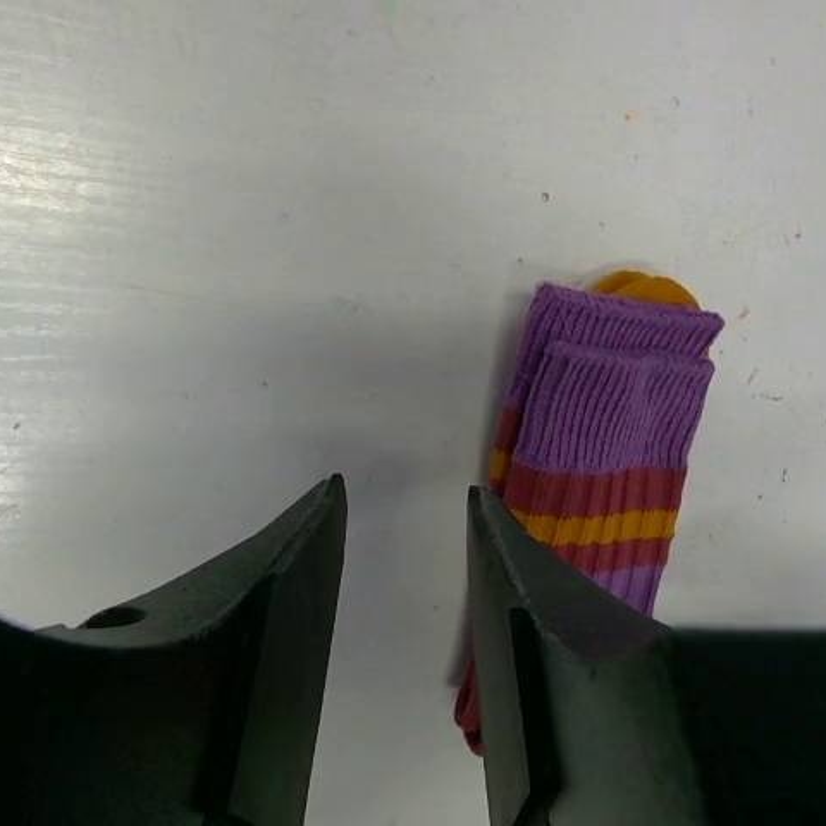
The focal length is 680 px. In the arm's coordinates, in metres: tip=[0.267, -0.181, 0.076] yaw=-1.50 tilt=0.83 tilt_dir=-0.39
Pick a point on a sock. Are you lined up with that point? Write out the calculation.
Sock: pixel (615, 432)
Spot straight below the gripper: (319, 443)
Gap right in the image ≈ 0.091 m
Gap up in the image ≈ 0.002 m
Image right, in the arm's axes = (cos(yaw), sin(yaw)) = (cos(-1.50), sin(-1.50)) = (0.071, -0.997)
Image up, in the arm's axes = (-sin(yaw), cos(yaw)) = (0.997, 0.071)
Move = gap right · image right + gap up · image up = 0.091 · (0.071, -0.997) + 0.002 · (0.997, 0.071) = (0.008, -0.091) m
New position = tip + move = (0.267, -0.181) + (0.008, -0.091) = (0.275, -0.272) m
Length of the move = √(0.008² + (-0.091)²) = 0.091 m
Lined up (within 0.02 m)? 0.091 ≥ 0.02, so no
